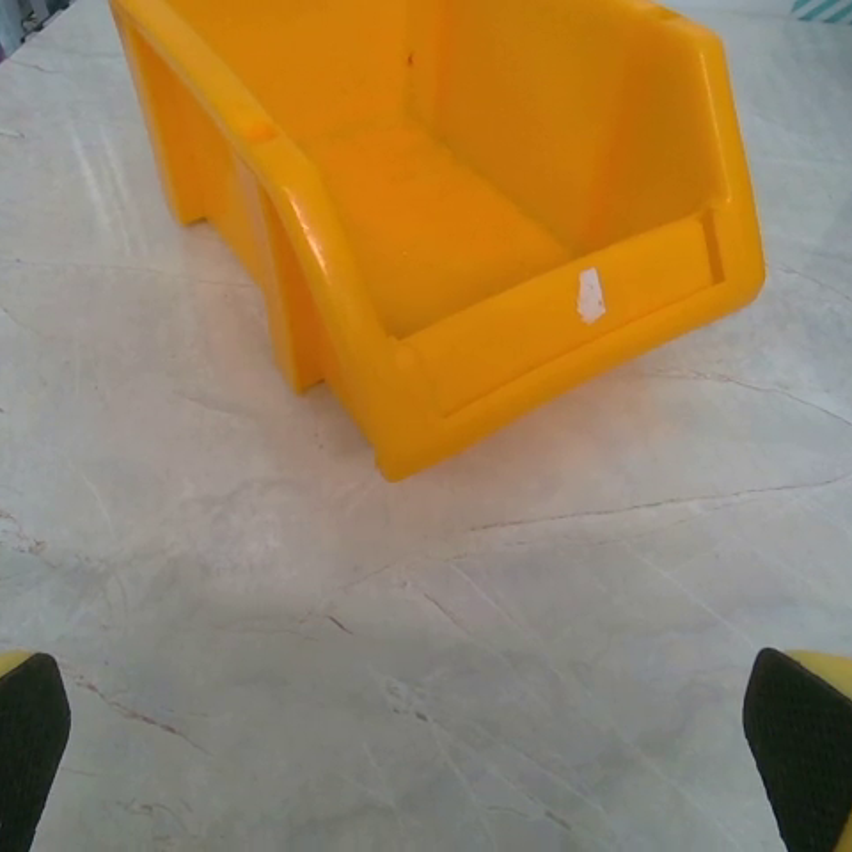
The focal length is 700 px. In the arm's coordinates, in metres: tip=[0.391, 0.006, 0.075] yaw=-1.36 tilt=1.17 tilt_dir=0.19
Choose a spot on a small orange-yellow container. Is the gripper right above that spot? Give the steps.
Small orange-yellow container: at (478, 199)
Going straight down, the gripper lands at: (394, 797)
Offset right in the image ≈ 0.031 m
Offset up in the image ≈ 0.197 m
Image right, in the arm's axes = (cos(yaw), sin(yaw)) = (cos(-1.36), sin(-1.36)) = (0.209, -0.978)
Image up, in the arm's axes = (-sin(yaw), cos(yaw)) = (0.978, 0.209)
Move = offset right * image right + offset up * image up = 0.031 * (0.209, -0.978) + 0.197 * (0.978, 0.209) = (0.199, 0.011) m
Goal = tip + move = (0.391, 0.006) + (0.199, 0.011) = (0.590, 0.017) m
Length of the move = sqrt(0.199^2 + 0.011^2) = 0.199 m
Lined up (within 0.02 m)? 0.199 >= 0.02, so no
